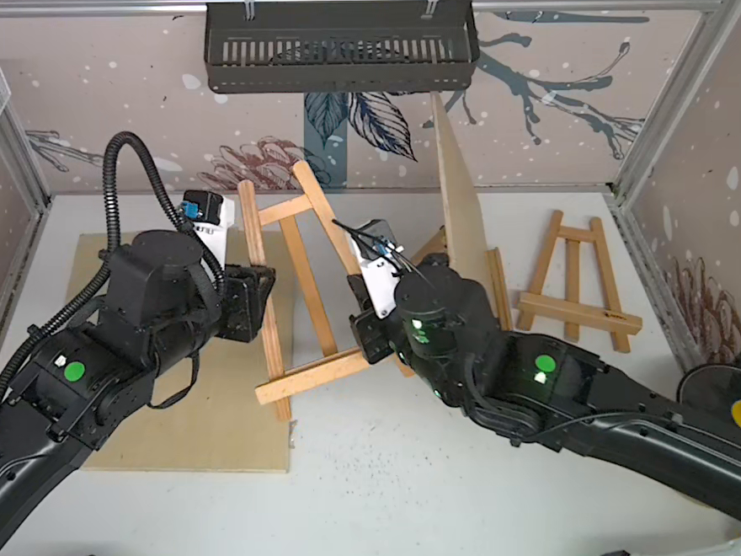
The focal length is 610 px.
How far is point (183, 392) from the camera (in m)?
0.562
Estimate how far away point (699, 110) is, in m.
1.041
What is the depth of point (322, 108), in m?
1.138
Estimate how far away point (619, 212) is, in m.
1.247
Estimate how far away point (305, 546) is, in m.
0.819
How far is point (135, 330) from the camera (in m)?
0.479
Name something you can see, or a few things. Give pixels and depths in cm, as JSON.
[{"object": "horizontal aluminium rail", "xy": [431, 2], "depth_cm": 91.6}, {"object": "black hanging basket", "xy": [260, 47], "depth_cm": 107.8}]
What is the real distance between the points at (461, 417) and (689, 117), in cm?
68.1
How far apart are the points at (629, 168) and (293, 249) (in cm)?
83.5
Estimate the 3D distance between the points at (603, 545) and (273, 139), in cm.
85.1
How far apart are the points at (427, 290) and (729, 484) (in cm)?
24.5
